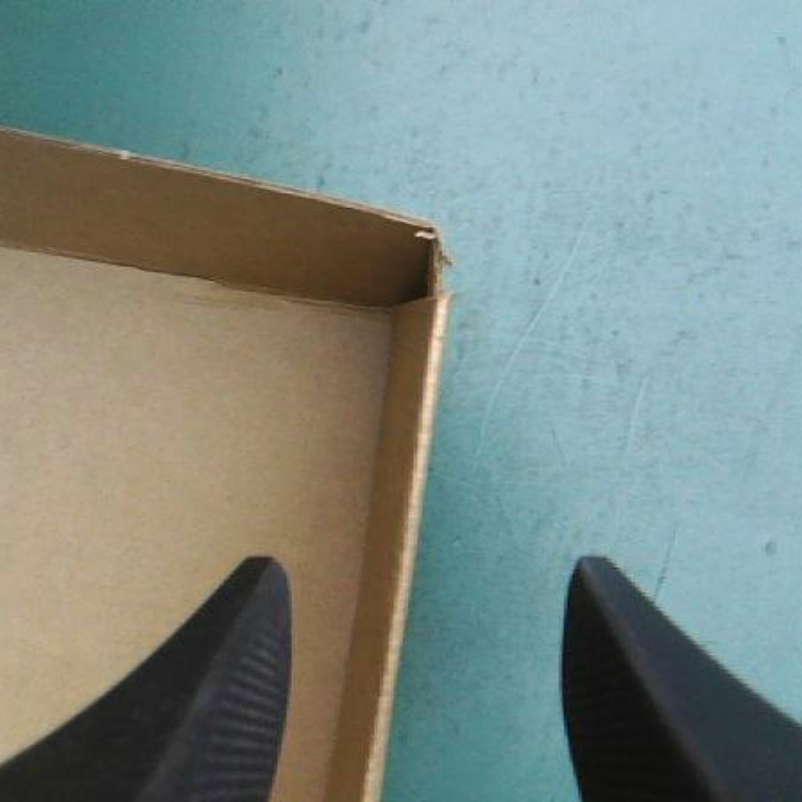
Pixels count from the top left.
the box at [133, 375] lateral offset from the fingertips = 9.4 centimeters left
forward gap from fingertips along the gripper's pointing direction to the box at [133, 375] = 17.4 centimeters
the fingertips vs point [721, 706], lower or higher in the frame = higher
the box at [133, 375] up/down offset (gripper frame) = 2.7 centimeters down
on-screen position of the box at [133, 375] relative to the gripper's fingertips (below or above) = above
